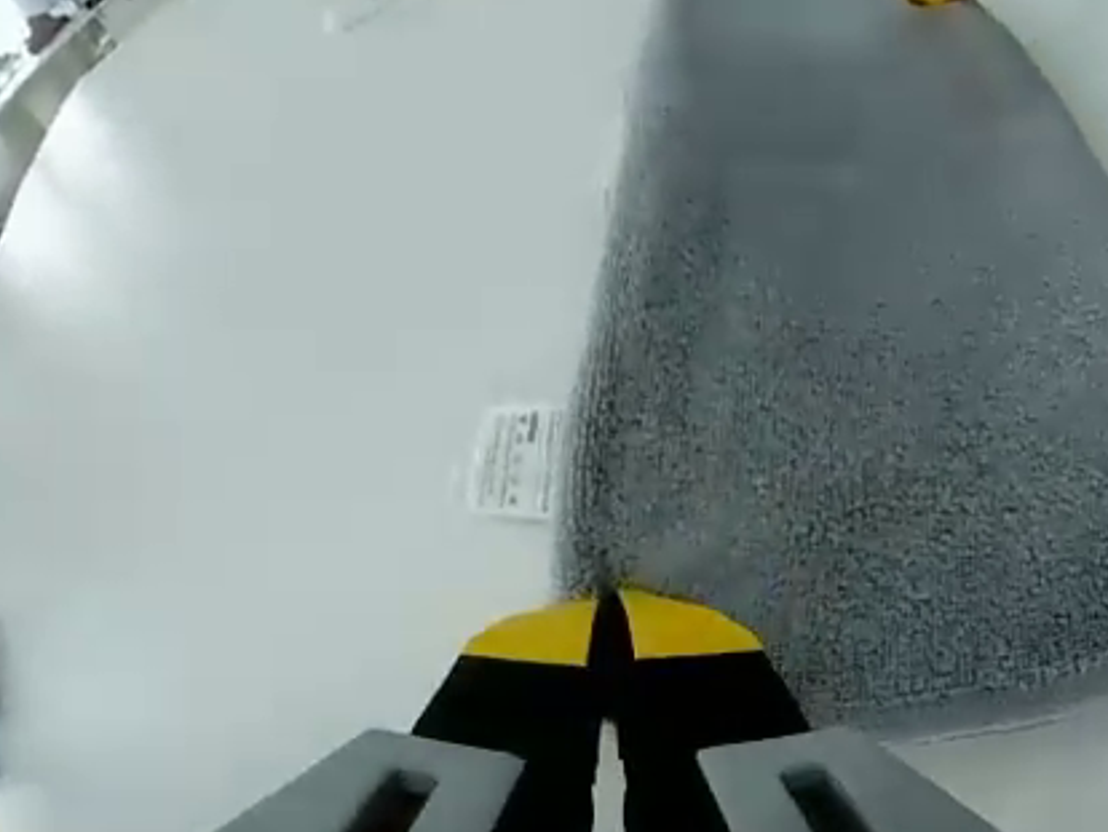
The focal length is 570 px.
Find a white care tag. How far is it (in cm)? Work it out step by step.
Location: (512, 461)
Edge pixels: (506, 518), (522, 406)
Span in the image = √((522 − 506)² + (518 − 406)²) = 113 px
Real span ≈ 3.0 cm
Distance = focal length × real span / span in the image = 570 × 3.0 / 113 = 15.1 cm
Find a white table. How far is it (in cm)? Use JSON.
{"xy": [255, 279], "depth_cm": 19.1}
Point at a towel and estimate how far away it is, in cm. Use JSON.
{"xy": [871, 306], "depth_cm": 13.9}
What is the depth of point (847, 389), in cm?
13.0
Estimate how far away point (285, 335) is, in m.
0.175
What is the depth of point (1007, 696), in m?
0.091
